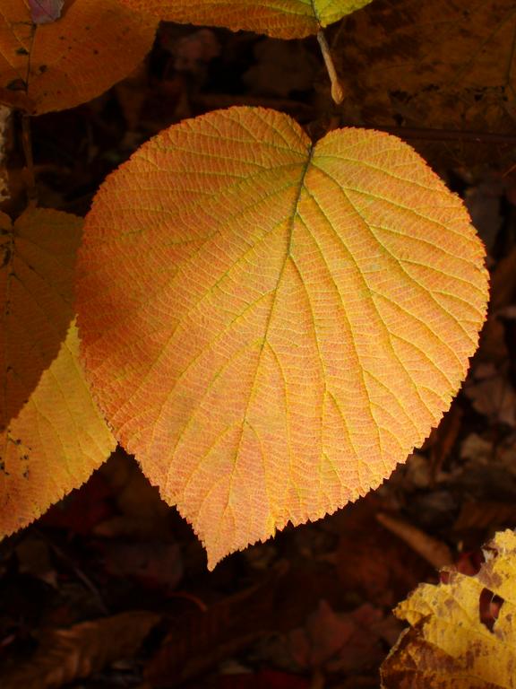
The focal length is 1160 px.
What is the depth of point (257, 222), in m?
0.352
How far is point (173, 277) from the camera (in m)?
0.348
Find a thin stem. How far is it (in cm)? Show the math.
Location: (29, 159)
Endpoints: (24, 115), (32, 204)
Size in pixels = sqrt((32 - 24)^2 + (204 - 115)^2) = 89 px
Real size: about 3.2 cm
Depth = focal length * real size / size in pixels = 1160 * 3.2 / 89 = 41.7 cm
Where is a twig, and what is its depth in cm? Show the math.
Location: (331, 68)
Endpoints: (320, 29), (340, 102)
Size in pixels = sqrt((340 - 320)^2 + (102 - 29)^2) = 76 px
Real size: about 2.4 cm
Depth = focal length * real size / size in pixels = 1160 * 2.4 / 76 = 36.6 cm
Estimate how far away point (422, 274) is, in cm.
34.1
